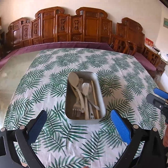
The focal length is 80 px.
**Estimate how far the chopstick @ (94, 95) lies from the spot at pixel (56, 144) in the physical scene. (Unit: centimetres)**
23.0 cm or so.

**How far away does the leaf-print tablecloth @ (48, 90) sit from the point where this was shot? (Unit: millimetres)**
Close to 318 mm.

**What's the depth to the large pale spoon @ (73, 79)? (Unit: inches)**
12.6 in from the camera.

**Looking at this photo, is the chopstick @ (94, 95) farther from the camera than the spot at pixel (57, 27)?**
No.

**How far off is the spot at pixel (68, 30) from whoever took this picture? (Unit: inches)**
The spot at pixel (68, 30) sits about 40.8 in away.

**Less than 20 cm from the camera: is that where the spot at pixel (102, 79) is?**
No.

